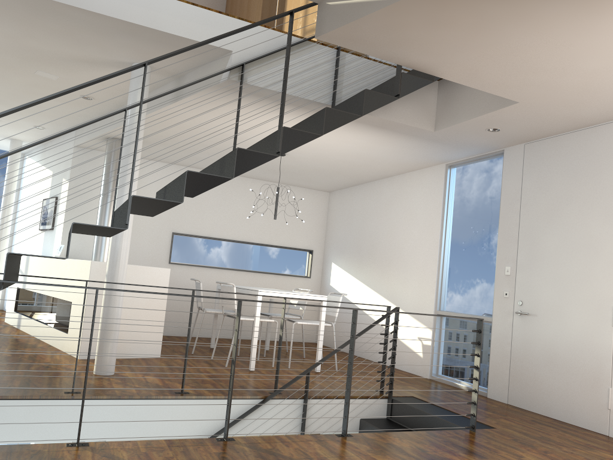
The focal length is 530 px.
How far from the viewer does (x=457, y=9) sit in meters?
2.56

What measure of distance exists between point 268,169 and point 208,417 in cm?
367

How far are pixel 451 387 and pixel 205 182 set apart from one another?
3191 mm

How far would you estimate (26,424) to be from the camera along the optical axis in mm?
3144

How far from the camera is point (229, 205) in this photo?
7176 mm

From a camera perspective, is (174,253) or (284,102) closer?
(284,102)

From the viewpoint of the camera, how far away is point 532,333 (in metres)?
4.23

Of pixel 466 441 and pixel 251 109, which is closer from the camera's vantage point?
pixel 466 441

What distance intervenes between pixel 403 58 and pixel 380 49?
0.17m

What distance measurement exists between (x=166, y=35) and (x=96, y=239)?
283cm

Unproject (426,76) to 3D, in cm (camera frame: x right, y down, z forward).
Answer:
(77, -108, 342)

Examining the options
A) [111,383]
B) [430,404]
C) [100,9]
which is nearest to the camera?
[100,9]

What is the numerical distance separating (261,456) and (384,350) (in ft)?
6.69

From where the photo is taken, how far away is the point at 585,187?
3947 mm

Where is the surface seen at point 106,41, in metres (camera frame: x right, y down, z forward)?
(-1.42, -1.45, 3.79)

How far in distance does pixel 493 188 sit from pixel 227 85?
104 inches

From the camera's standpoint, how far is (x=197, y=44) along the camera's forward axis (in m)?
2.71

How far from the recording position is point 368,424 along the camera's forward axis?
398 cm

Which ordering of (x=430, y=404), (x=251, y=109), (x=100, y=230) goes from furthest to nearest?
(x=251, y=109) → (x=430, y=404) → (x=100, y=230)

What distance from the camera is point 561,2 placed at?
7.92 ft

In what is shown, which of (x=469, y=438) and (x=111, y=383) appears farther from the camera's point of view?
(x=111, y=383)

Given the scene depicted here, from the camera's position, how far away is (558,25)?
2.61m

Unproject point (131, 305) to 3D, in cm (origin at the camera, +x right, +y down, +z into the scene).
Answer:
(-159, 56, 482)
